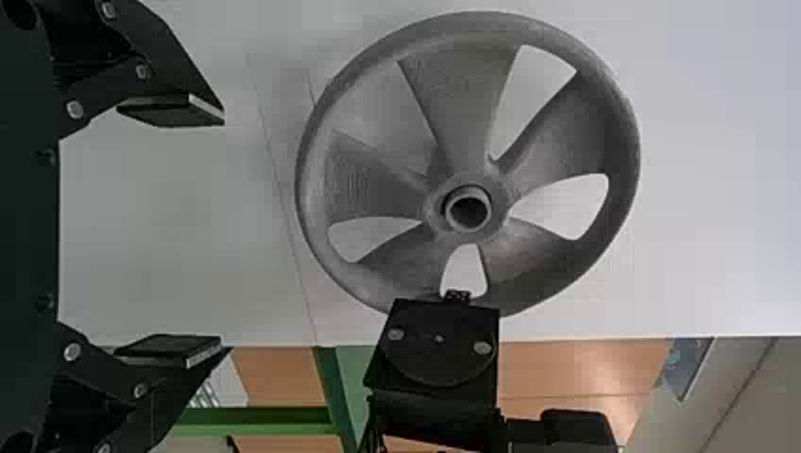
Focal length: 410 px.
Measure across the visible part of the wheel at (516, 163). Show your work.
Real size ≈ 25.6 cm
Edges: (299, 157), (637, 167)
Size in the image = √((637 - 299)² + (167 - 157)²) = 338 px
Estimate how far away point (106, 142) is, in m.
0.427
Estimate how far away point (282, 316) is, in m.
0.562
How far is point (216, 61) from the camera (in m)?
0.380
